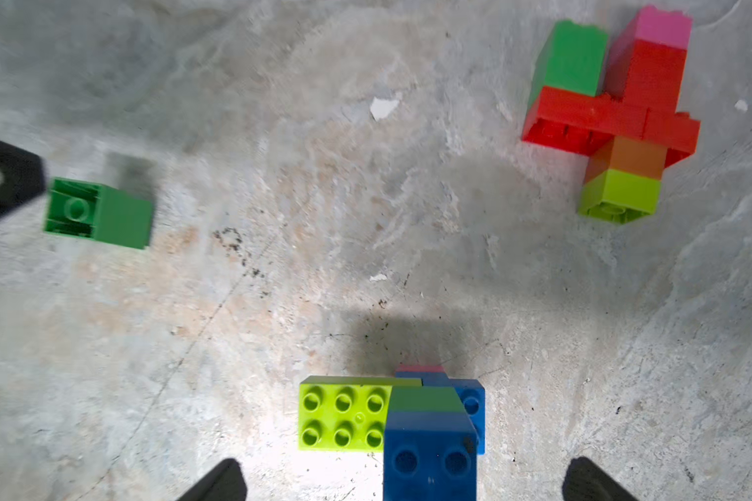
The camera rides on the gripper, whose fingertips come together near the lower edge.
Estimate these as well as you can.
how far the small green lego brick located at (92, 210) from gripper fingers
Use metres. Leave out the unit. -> 0.233
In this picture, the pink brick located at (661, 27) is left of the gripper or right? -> right
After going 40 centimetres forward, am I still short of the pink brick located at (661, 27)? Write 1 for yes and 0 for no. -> 0
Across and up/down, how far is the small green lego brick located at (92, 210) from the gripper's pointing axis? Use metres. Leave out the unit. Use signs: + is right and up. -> (-0.186, 0.037)
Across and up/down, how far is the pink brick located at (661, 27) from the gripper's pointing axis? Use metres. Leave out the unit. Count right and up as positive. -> (0.162, 0.131)
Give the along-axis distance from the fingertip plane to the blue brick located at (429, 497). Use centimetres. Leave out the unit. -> 0.7
